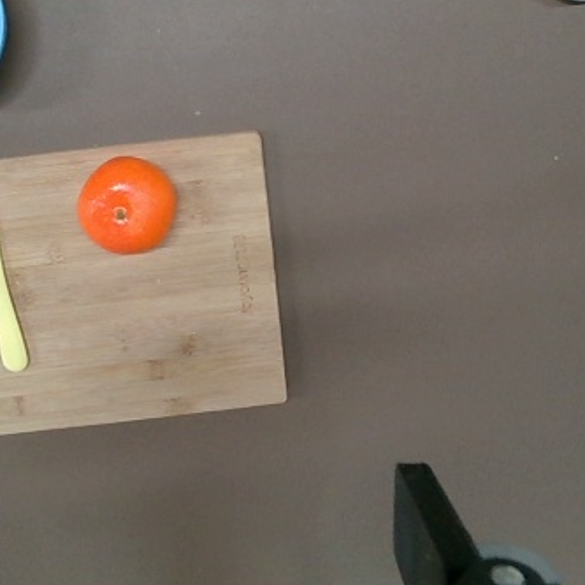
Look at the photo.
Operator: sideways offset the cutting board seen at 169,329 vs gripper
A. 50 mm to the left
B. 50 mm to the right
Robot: A
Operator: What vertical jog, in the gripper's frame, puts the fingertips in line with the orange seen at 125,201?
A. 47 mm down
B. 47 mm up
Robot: B
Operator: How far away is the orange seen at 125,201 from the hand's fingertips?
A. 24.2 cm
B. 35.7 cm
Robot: B
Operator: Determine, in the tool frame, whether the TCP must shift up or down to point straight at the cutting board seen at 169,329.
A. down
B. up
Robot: A
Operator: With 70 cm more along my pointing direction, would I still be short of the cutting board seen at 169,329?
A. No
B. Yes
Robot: A
